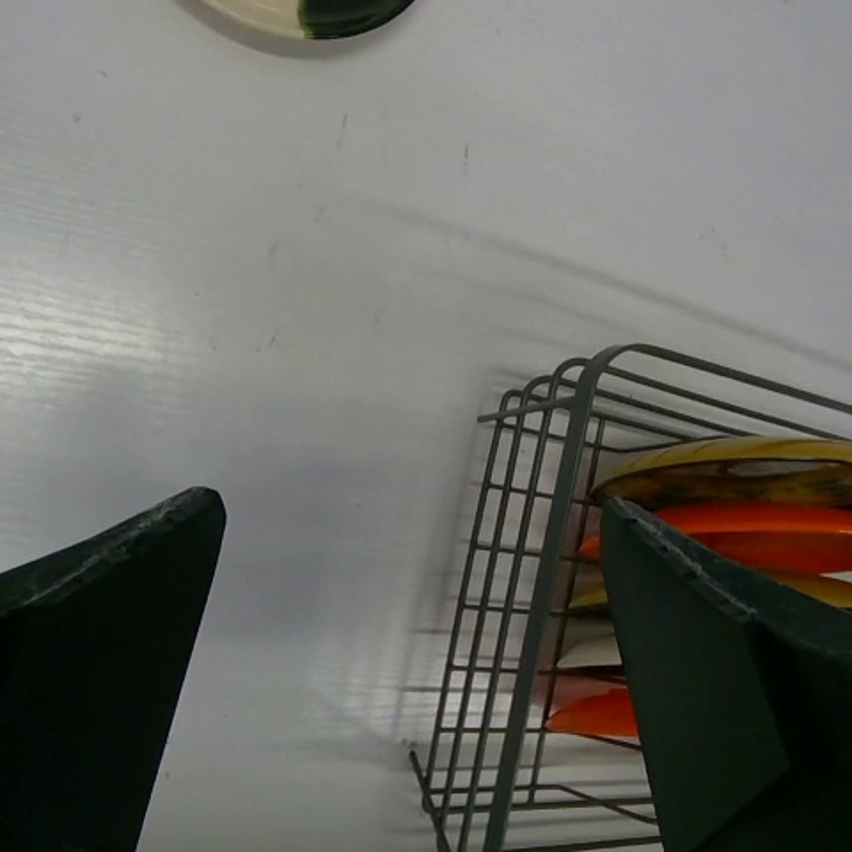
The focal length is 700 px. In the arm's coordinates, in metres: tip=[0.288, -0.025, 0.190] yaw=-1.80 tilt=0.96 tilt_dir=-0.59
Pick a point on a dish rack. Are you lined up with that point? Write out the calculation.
Dish rack: pixel (508, 785)
Spot straight below the gripper: (247, 465)
Offset right in the picture ≈ 0.070 m
Offset up in the picture ≈ -0.108 m
Picture right, in the arm's axes = (cos(yaw), sin(yaw)) = (cos(-1.80), sin(-1.80)) = (-0.227, -0.974)
Picture up, in the arm's axes = (-sin(yaw), cos(yaw)) = (0.974, -0.227)
Move = offset right × picture right + offset up × picture up = 0.070 × (-0.227, -0.974) + (-0.108) × (0.974, -0.227) = (-0.121, -0.044) m
Target = tip + move = (0.288, -0.025) + (-0.121, -0.044) = (0.167, -0.069) m
Length of the move = √((-0.121)² + (-0.044)²) = 0.129 m
Lined up (within 0.02 m)? 0.129 ≥ 0.02, so no
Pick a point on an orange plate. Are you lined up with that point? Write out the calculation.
Orange plate: pixel (773, 536)
Spot straight below the gripper: (247, 465)
Offset right in the picture ≈ 0.185 m
Offset up in the picture ≈ -0.026 m
Picture right, in the arm's axes = (cos(yaw), sin(yaw)) = (cos(-1.80), sin(-1.80)) = (-0.227, -0.974)
Picture up, in the arm's axes = (-sin(yaw), cos(yaw)) = (0.974, -0.227)
Move = offset right × picture right + offset up × picture up = 0.185 × (-0.227, -0.974) + (-0.026) × (0.974, -0.227) = (-0.067, -0.174) m
Target = tip + move = (0.288, -0.025) + (-0.067, -0.174) = (0.221, -0.199) m
Length of the move = √((-0.067)² + (-0.174)²) = 0.186 m
Lined up (within 0.02 m)? 0.186 ≥ 0.02, so no
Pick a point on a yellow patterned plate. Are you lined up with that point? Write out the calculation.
Yellow patterned plate: pixel (808, 471)
Spot straight below the gripper: (247, 465)
Offset right in the picture ≈ 0.202 m
Offset up in the picture ≈ 0.000 m
Picture right, in the arm's axes = (cos(yaw), sin(yaw)) = (cos(-1.80), sin(-1.80)) = (-0.227, -0.974)
Picture up, in the arm's axes = (-sin(yaw), cos(yaw)) = (0.974, -0.227)
Move = offset right × picture right + offset up × picture up = 0.202 × (-0.227, -0.974) + 0.000 × (0.974, -0.227) = (-0.046, -0.197) m
Target = tip + move = (0.288, -0.025) + (-0.046, -0.197) = (0.242, -0.222) m
Length of the move = √((-0.046)² + (-0.197)²) = 0.202 m
Lined up (within 0.02 m)? 0.202 ≥ 0.02, so no
